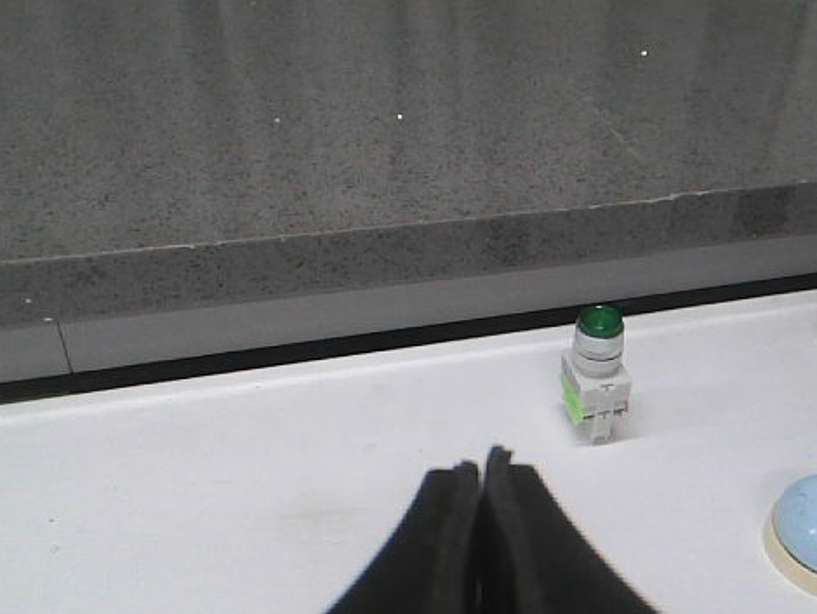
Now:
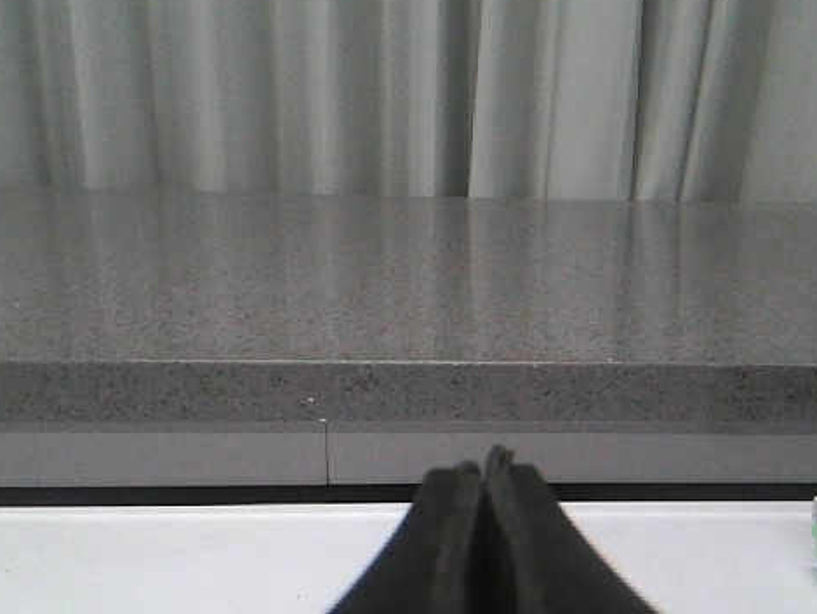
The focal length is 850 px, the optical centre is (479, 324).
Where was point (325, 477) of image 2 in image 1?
[67, 366]
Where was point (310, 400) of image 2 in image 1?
[27, 302]
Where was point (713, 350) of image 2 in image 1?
[470, 196]
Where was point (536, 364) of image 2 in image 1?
[283, 238]
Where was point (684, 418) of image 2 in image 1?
[443, 272]
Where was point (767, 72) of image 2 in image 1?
out of view
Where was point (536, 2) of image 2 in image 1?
out of view
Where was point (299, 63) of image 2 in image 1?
out of view
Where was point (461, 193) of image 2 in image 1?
out of view
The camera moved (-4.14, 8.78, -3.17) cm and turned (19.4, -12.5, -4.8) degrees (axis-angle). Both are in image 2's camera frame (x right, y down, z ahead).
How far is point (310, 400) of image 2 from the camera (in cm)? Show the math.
In image 1: (27, 302)
Lens distortion: small
Corrected for the turn = (27, 302) rotated by (-19.4, 12.5, 4.8) degrees = (223, 559)
Shift in y = 559 - 400 = 159 px
Pixels from centre = 559 - 324 = 235 px
Depth = (focal length * move down - pixels from centre * move ahead) / shift = (850 * 8.78 - 235 * (-3.17)) / 159 = (7463 - (-744.95)) / 159 = 8207.95 / 159 = 51.6 cm
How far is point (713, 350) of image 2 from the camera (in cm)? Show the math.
In image 1: (470, 196)
Lens distortion: small
Corrected for the turn = (470, 196) rotated by (-19.4, 12.5, 4.8) degrees = (659, 496)
Shift in y = 496 - 350 = 146 px
Pixels from centre = 496 - 324 = 172 px
Depth = (focal length * move down - pixels from centre * move ahead) / shift = (850 * 8.78 - 172 * (-3.17)) / 146 = (7463 - (-545.24)) / 146 = 8008.24 / 146 = 54.9 cm
